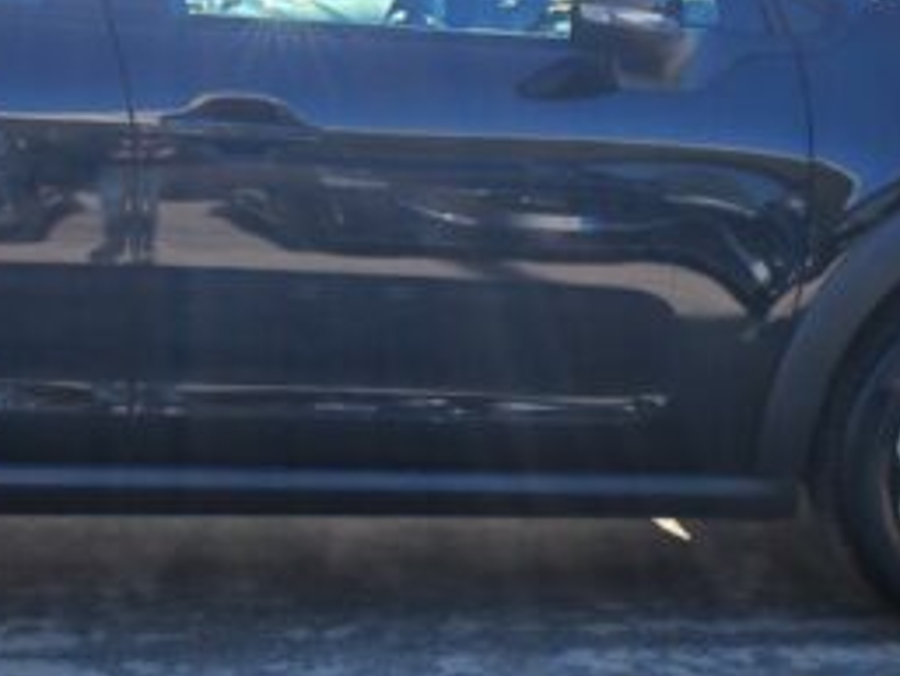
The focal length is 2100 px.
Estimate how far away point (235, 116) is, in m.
3.15
